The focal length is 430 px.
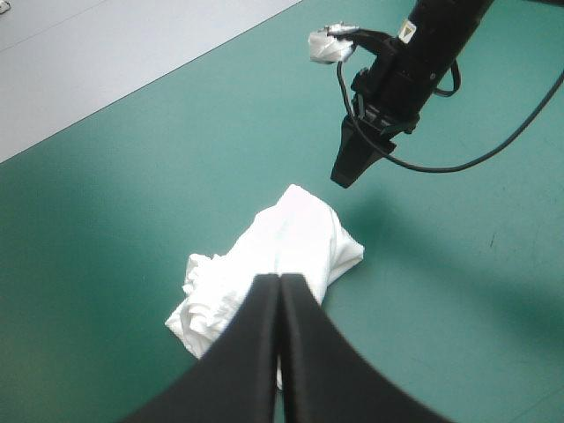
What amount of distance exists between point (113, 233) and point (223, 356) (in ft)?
1.727

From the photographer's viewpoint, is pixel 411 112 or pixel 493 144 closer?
pixel 411 112

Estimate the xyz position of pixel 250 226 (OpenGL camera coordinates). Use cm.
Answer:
(-3.4, -4.6, -53.4)

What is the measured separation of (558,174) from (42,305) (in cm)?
64.1

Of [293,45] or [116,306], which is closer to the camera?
[116,306]

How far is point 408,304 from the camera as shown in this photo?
1.554 ft

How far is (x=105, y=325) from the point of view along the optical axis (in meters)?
0.497

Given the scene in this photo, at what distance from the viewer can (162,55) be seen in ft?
2.494

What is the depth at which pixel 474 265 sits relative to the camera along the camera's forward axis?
49.0 cm

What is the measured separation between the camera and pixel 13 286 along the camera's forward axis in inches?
21.11

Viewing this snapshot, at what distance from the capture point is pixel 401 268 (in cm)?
49.7

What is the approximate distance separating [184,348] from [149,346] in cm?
4.0

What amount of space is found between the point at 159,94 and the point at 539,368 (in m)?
0.610

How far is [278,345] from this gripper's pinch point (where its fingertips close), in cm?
2.1

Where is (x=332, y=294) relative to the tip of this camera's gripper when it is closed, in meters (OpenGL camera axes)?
(0.059, -0.086, -0.368)

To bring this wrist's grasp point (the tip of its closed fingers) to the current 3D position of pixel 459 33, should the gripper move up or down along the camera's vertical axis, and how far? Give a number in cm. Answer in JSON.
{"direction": "up", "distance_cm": 15.1}

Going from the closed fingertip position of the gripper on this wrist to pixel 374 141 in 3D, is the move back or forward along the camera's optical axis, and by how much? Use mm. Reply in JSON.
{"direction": "forward", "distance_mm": 292}

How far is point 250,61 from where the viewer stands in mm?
711

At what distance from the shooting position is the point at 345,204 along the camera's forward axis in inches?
21.58

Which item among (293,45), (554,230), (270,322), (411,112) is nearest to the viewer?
(270,322)

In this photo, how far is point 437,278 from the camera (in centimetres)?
48.6

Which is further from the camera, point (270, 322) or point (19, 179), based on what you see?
point (19, 179)

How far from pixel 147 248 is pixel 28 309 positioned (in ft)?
0.491

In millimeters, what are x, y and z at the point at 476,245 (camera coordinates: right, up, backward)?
(226, -64, -502)

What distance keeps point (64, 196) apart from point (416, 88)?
0.480 m

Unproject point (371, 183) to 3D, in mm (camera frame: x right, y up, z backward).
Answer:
(119, 8, -561)

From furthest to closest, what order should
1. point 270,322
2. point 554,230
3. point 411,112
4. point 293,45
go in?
point 293,45 → point 554,230 → point 411,112 → point 270,322
